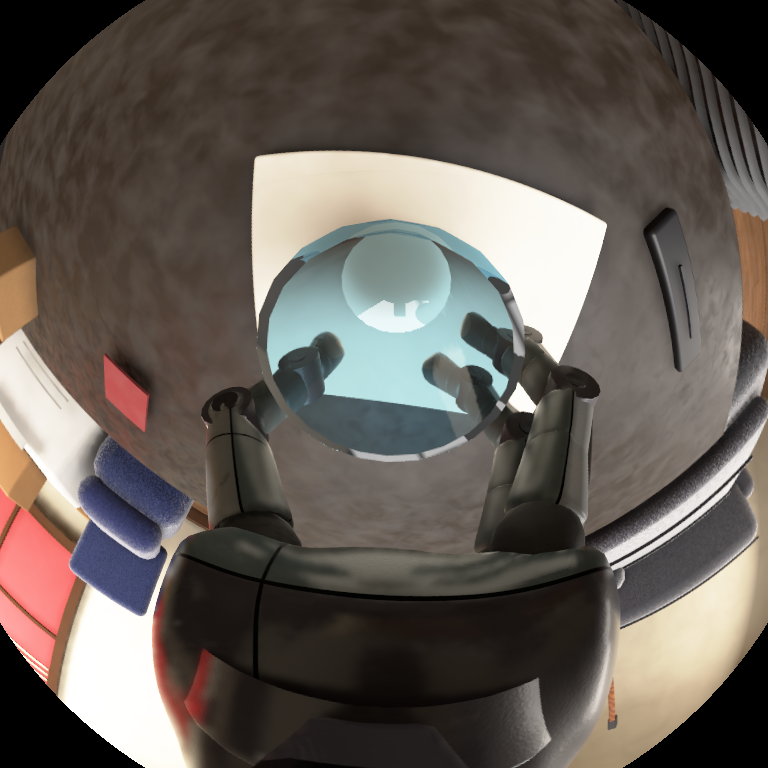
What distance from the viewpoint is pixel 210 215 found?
0.158 m

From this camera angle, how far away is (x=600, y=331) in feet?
0.637

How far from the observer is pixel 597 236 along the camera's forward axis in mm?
132

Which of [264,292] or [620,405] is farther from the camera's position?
[620,405]

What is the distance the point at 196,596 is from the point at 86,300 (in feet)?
1.422

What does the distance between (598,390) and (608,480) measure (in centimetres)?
45.0

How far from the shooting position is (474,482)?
1.076ft

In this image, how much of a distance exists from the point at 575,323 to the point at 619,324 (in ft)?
0.242

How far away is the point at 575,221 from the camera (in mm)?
130

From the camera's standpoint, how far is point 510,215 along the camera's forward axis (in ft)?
0.449

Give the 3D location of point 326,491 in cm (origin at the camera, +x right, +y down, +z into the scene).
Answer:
(-8.1, 15.2, 35.9)

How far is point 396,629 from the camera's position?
2.1 centimetres

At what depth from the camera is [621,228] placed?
0.137 meters

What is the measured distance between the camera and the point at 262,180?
130 millimetres

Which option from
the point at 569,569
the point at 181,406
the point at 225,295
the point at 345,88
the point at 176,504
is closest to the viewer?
the point at 569,569

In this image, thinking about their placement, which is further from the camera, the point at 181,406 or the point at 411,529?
the point at 411,529

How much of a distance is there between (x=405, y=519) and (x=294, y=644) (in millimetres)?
423

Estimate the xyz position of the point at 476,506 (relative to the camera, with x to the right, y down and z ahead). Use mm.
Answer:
(139, 184, 366)

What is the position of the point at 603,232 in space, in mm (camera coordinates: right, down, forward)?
(158, -109, 129)

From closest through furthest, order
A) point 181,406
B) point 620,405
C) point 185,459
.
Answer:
point 620,405 < point 181,406 < point 185,459

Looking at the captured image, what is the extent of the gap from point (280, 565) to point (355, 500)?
1.202 ft

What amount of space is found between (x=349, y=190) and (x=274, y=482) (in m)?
0.161

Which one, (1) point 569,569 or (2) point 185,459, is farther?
(2) point 185,459
